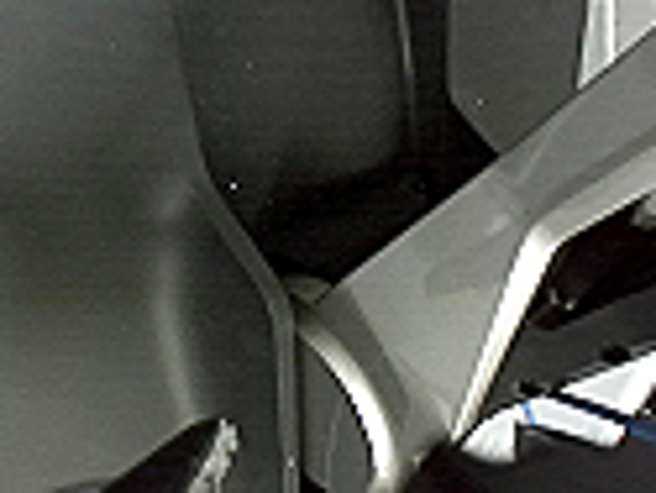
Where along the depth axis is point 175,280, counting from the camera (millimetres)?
196 mm

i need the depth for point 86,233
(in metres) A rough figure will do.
0.17 m

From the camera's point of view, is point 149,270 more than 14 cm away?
Yes

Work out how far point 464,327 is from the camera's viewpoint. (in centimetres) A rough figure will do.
18 cm

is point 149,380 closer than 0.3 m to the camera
Yes

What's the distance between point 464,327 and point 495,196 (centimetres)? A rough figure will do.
5 cm

